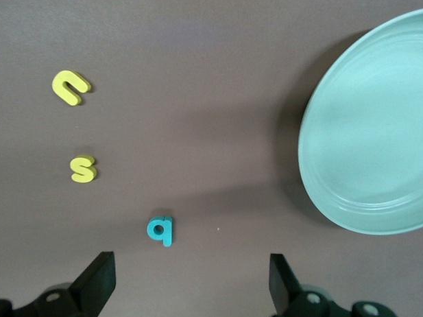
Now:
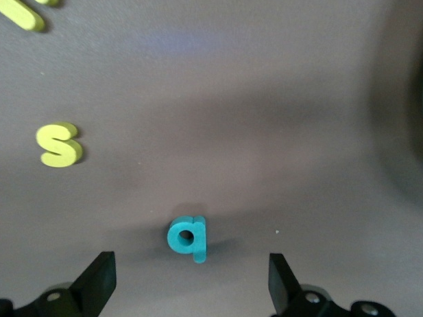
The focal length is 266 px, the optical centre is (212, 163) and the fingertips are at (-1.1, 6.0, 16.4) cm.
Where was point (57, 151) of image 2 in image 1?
[81, 173]
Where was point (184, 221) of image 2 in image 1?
[158, 219]
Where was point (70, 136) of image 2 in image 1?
[90, 164]
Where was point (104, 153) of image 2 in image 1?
[110, 174]
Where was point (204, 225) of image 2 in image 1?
[171, 222]
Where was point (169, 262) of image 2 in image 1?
[147, 245]
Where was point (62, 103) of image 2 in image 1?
[87, 144]
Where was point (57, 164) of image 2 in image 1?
[81, 180]
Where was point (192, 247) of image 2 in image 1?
[162, 236]
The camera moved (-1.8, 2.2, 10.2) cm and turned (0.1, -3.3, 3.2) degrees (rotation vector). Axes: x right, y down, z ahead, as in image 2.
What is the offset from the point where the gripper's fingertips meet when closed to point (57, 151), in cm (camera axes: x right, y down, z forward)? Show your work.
Match in image 1: (81, 173)
Lens distortion: small
Without the rotation = (81, 173) rotated by (-0.1, 3.3, -3.2) degrees = (100, 180)
Shift in x = 100 - 57 = 43 px
Pixels from centre = 100 - 212 = -112 px
Depth = (focal length · move right - pixels from centre · move ahead) / shift = (266 · (-1.8) - (-112) · 10.2) / 43 = (-478.8 - (-1142.4)) / 43 = 663.6 / 43 = 15.4 cm
Right of the camera ≈ -9.1 cm
Down from the camera ≈ -0.6 cm
From the fingertips = (right, down, depth) - fingertips = (-9.1, -0.6, 15.4) - (-1.1, 6.0, 16.4) = (-8.0, -6.6, -1.0) cm
Would closing now pinch that exact spot? no
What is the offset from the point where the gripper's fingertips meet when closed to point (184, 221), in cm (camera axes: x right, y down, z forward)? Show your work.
Match in image 1: (158, 219)
Lens distortion: small
Without the rotation = (158, 219) rotated by (-0.1, 3.3, -3.2) degrees = (177, 221)
Shift in x = 177 - 184 = -7 px, too small to triangulate
Estimated depth ≈ 16.5 cm
Right of the camera = (x - centre x) · depth / focal length = (184 - 212) · 16.5 / 266 = -1.7 cm
Down from the camera = (y - centre y) · depth / focal length = (221 - 163) · 16.5 / 266 = 3.6 cm
From the fingertips = (right, down, depth) - fingertips = (-1.7, 3.6, 16.5) - (-1.1, 6.0, 16.4) = (-0.6, -2.4, 0.1) cm
Would closing now pinch that exact spot? no
